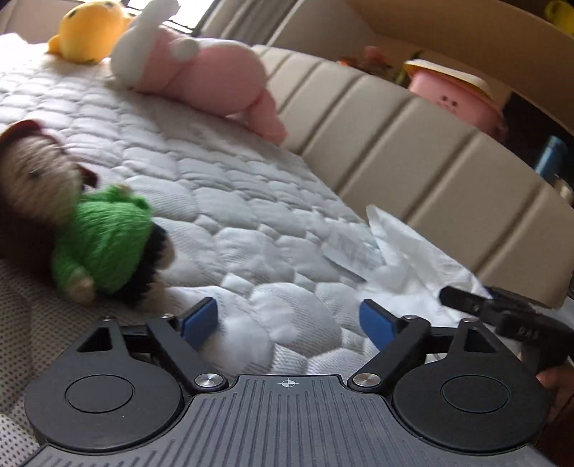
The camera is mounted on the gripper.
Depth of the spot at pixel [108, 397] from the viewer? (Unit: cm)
4.5
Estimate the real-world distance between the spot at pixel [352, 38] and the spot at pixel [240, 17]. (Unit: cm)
81.7
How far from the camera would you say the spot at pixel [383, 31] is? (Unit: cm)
112.6
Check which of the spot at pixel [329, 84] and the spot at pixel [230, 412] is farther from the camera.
spot at pixel [329, 84]
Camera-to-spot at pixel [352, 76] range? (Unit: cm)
65.3
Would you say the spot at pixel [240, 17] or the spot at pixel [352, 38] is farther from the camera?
spot at pixel [240, 17]
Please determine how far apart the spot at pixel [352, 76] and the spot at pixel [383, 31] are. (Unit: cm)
93.7
